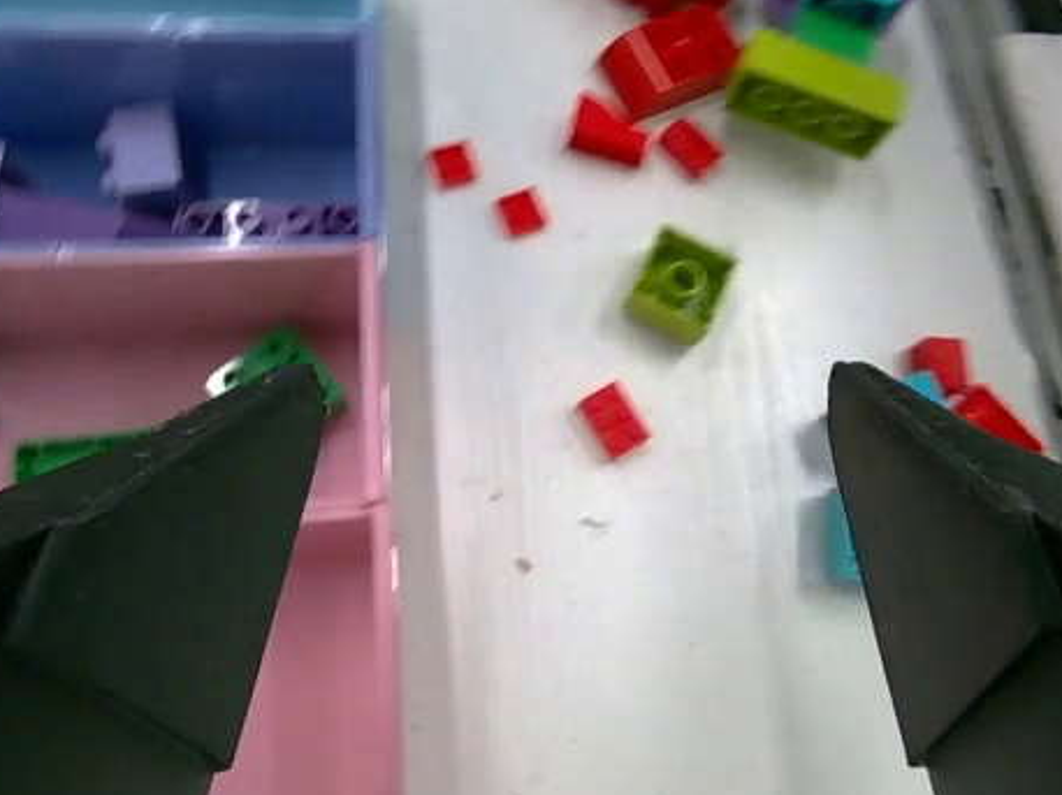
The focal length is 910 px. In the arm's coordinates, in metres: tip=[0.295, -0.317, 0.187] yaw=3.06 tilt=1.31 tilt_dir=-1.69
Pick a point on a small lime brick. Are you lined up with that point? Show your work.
Small lime brick: at (682, 283)
Spot straight below the gripper: (515, 536)
Error right in the image ≈ 0.058 m
Error up in the image ≈ 0.090 m
Image right, in the arm's axes = (cos(yaw), sin(yaw)) = (cos(3.06), sin(3.06)) = (-0.997, 0.082)
Image up, in the arm's axes = (-sin(yaw), cos(yaw)) = (-0.082, -0.997)
Move = error right × image right + error up × image up = 0.058 × (-0.997, 0.082) + 0.090 × (-0.082, -0.997) = (-0.065, -0.085) m
Target = tip + move = (0.295, -0.317) + (-0.065, -0.085) = (0.230, -0.402) m
Length of the move = √((-0.065)² + (-0.085)²) = 0.107 m
Lined up (within 0.02 m)? 0.107 ≥ 0.02, so no
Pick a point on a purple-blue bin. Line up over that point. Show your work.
Purple-blue bin: at (295, 86)
Spot straight below the gripper: (515, 536)
Error right in the image ≈ -0.082 m
Error up in the image ≈ 0.139 m
Image right, in the arm's axes = (cos(yaw), sin(yaw)) = (cos(3.06), sin(3.06)) = (-0.997, 0.082)
Image up, in the arm's axes = (-sin(yaw), cos(yaw)) = (-0.082, -0.997)
Move = error right × image right + error up × image up = -0.082 × (-0.997, 0.082) + 0.139 × (-0.082, -0.997) = (0.070, -0.145) m
Target = tip + move = (0.295, -0.317) + (0.070, -0.145) = (0.365, -0.462) m
Length of the move = √(0.070² + (-0.145)²) = 0.161 m
Lined up before moving (within 0.02 m)? 0.161 ≥ 0.02, so no
